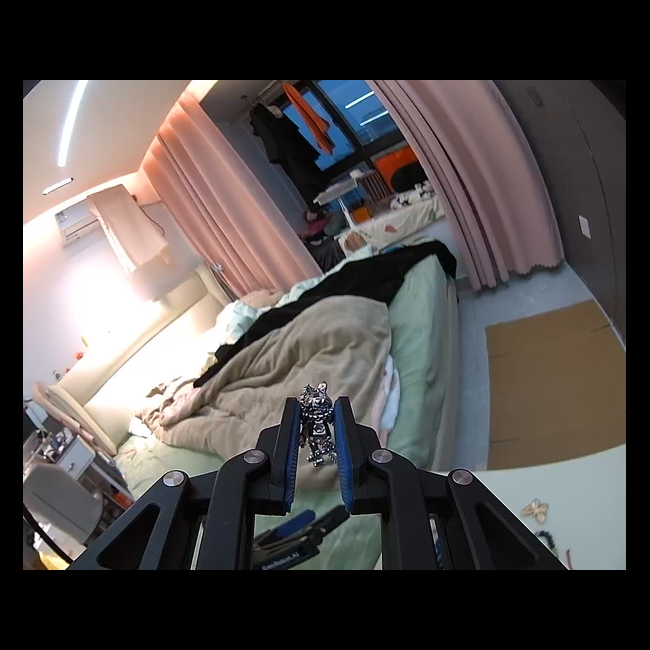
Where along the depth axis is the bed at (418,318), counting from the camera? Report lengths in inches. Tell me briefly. About 31.5 inches.
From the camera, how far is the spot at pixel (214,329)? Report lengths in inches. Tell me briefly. Approximately 62.6 inches.
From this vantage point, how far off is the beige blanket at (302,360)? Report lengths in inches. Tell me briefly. Somewhere near 29.2 inches.
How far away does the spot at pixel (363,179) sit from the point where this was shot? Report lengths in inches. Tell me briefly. Its depth is about 81.3 inches.
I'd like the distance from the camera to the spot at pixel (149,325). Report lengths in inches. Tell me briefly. Maybe 70.7 inches.
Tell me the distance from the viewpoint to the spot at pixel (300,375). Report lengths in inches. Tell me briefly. 26.9 inches from the camera.
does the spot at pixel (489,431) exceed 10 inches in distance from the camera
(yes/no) yes
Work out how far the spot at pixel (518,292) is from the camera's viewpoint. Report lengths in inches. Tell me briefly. Close to 48.4 inches.
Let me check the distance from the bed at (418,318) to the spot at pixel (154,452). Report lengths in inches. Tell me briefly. ~51.1 inches
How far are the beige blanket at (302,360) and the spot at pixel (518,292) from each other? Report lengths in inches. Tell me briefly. About 51.9 inches, straight-line.
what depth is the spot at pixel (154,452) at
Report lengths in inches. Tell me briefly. Roughly 38.6 inches.
